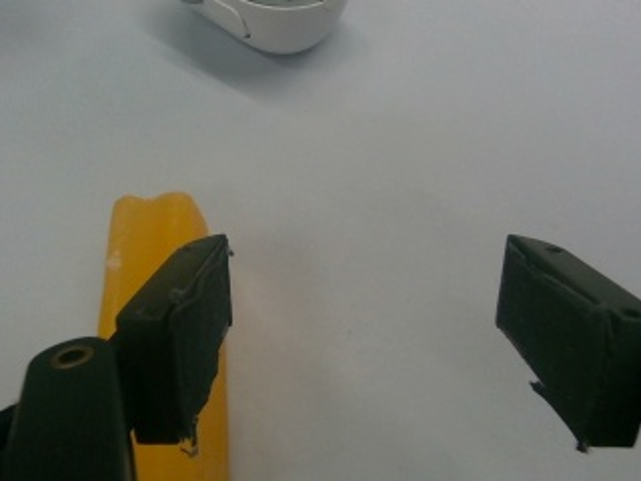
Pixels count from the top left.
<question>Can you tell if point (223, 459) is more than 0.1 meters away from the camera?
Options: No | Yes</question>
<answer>Yes</answer>
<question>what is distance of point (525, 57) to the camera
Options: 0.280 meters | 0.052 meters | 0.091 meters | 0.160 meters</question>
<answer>0.280 meters</answer>
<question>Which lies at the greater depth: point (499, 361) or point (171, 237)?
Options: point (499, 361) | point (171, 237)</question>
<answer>point (499, 361)</answer>
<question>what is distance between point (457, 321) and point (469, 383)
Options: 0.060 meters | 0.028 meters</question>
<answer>0.028 meters</answer>
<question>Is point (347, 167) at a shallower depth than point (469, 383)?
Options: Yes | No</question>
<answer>No</answer>
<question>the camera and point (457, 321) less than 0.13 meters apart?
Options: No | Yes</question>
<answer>No</answer>
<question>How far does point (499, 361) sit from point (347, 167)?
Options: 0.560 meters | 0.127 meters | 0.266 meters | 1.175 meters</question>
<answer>0.127 meters</answer>
